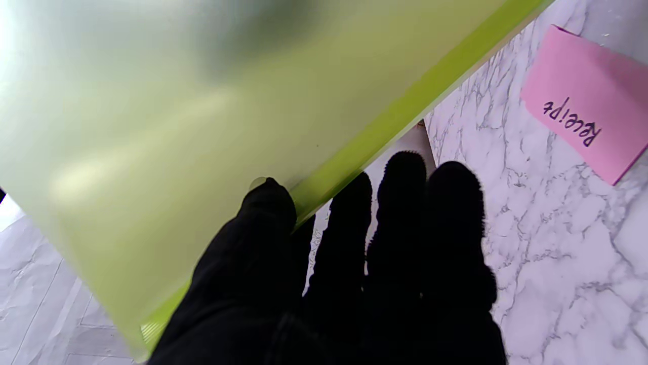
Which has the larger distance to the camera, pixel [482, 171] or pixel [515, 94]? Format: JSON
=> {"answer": "pixel [482, 171]"}
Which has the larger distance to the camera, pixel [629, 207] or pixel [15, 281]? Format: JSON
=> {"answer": "pixel [15, 281]"}
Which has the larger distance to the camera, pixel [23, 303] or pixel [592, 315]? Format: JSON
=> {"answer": "pixel [23, 303]"}
